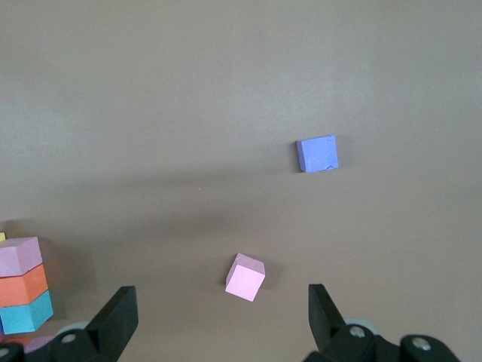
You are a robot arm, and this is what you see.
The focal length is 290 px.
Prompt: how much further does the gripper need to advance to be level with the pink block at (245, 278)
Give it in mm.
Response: 380 mm along the approach axis.

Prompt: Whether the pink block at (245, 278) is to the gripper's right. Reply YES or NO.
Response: YES

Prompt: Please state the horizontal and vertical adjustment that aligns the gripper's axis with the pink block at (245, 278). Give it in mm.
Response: Go 19 mm to the right and 171 mm down.

